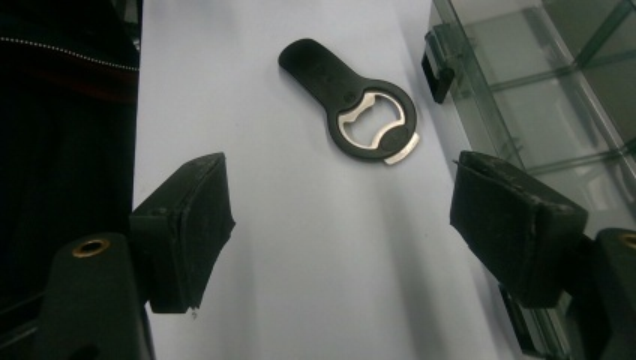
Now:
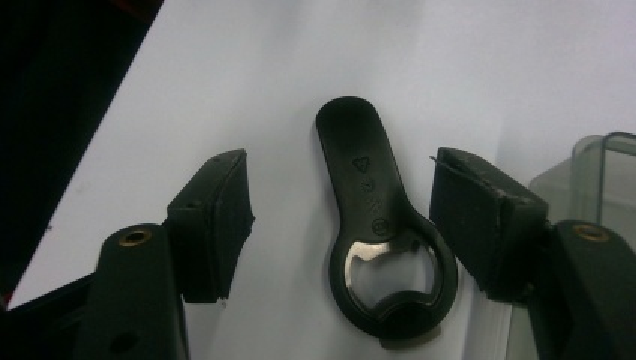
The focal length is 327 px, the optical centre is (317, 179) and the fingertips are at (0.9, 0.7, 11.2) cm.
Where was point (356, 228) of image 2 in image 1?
[335, 106]
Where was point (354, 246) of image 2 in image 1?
[340, 117]
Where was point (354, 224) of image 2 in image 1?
[333, 104]
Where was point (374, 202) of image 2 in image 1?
[338, 85]
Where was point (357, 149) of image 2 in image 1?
[313, 64]
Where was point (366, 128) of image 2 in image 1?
[313, 51]
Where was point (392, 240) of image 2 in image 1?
[361, 103]
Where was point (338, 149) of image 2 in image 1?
[301, 69]
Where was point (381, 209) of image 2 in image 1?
[345, 86]
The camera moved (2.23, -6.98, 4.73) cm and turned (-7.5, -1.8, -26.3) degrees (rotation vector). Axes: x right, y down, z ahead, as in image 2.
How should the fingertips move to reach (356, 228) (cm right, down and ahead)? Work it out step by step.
In image 1: (335, 106)
Lens distortion: small
Without the rotation = (335, 106) rotated by (7.5, 1.8, 26.3) degrees = (387, 79)
Parallax in y = 79 - 228 = -149 px
Pixels from centre = 79 - 179 = -100 px
Depth = (focal length × move down - pixels from centre × move ahead) / parallax = (327 × (-6.98) - (-100) × 4.73) / (-149) = (-2282.46 - (-473)) / (-149) = -1809.46 / (-149) = 12.1 cm
Right of the camera = (x - centre x) × depth / focal length = (356 - 317) × 12.1 / 327 = 1.4 cm
Down from the camera = (y - centre y) × depth / focal length = (228 - 179) × 12.1 / 327 = 1.8 cm
Offset = (right, down, depth) - fingertips = (1.4, 1.8, 12.1) - (0.9, 0.7, 11.2) = (0.5, 1.1, 0.9) cm
Between the fingers? maybe
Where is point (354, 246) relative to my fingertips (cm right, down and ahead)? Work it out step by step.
In image 1: (340, 117)
Lens distortion: small
Without the rotation = (340, 117) rotated by (7.5, 1.8, 26.3) degrees = (387, 92)
Parallax in y = 92 - 246 = -154 px
Pixels from centre = 92 - 179 = -87 px
Depth = (focal length × move down - pixels from centre × move ahead) / parallax = (327 × (-6.98) - (-87) × 4.73) / (-154) = (-2282.46 - (-411.51)) / (-154) = -1870.95 / (-154) = 12.1 cm
Right of the camera = (x - centre x) × depth / focal length = (354 - 317) × 12.1 / 327 = 1.4 cm
Down from the camera = (y - centre y) × depth / focal length = (246 - 179) × 12.1 / 327 = 2.5 cm
Offset = (right, down, depth) - fingertips = (1.4, 2.5, 12.1) - (0.9, 0.7, 11.2) = (0.5, 1.8, 0.9) cm
Between the fingers? no
